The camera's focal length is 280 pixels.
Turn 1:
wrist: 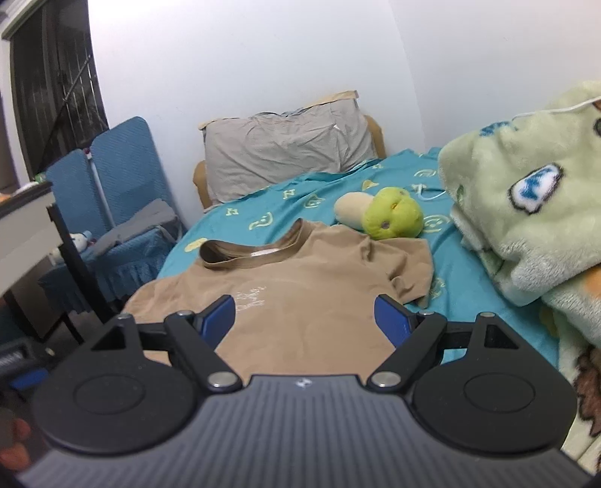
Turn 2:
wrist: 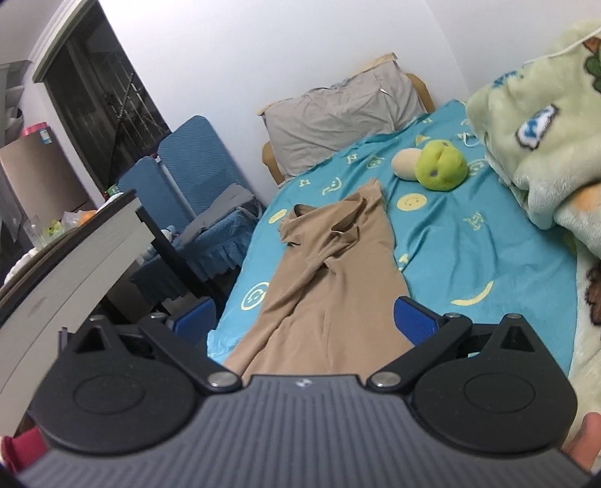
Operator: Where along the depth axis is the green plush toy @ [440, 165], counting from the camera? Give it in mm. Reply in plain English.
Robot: Maybe 537 mm.
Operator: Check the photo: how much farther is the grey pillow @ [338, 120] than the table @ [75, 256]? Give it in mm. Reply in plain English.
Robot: About 514 mm further away.
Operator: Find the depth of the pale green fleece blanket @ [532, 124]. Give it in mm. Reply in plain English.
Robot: 244 mm, roughly.
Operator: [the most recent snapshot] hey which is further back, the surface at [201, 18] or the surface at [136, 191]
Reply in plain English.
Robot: The surface at [136, 191] is more distant.
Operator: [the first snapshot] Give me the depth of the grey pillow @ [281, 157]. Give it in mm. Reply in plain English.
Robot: I'd estimate 1041 mm.
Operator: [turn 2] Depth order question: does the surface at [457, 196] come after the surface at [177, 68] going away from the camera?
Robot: No
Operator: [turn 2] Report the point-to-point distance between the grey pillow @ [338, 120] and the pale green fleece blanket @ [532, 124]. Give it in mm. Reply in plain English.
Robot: It comes to 922 mm.
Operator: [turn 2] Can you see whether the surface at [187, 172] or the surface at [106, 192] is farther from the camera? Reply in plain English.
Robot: Farther: the surface at [106, 192]
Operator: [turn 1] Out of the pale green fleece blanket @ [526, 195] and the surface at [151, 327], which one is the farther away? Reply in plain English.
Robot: I think the pale green fleece blanket @ [526, 195].
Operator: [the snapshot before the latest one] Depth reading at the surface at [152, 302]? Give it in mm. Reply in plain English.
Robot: The camera is 506 mm from the surface at [152, 302].
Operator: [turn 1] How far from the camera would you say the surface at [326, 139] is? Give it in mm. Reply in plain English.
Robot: I'd estimate 1045 mm.
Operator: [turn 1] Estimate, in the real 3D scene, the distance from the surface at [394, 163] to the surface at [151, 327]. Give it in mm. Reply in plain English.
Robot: 1042 mm
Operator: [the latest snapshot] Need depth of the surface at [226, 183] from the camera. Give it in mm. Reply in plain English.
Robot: I'd say 1499 mm.
